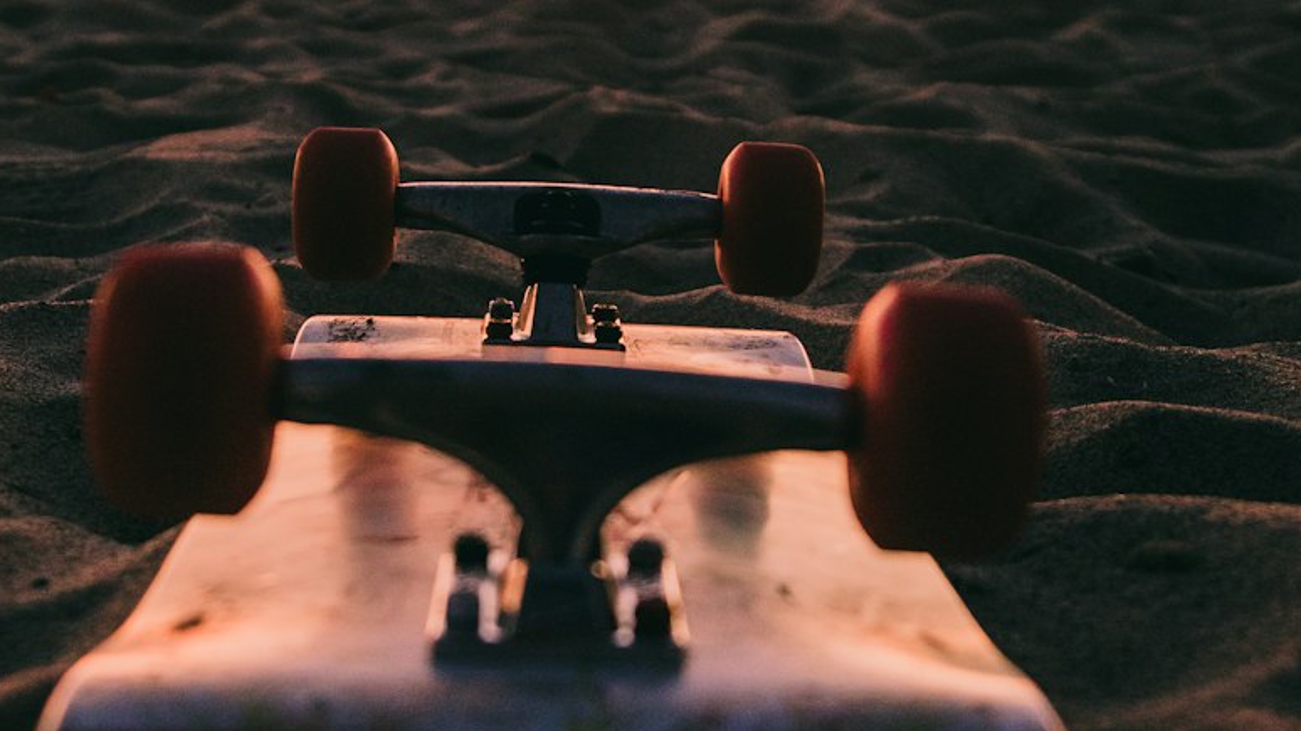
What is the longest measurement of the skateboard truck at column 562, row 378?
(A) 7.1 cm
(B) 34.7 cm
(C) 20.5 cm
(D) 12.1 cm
C
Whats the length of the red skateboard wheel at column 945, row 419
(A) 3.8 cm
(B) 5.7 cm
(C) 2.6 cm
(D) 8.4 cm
B
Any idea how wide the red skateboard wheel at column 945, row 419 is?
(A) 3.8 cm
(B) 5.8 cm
A
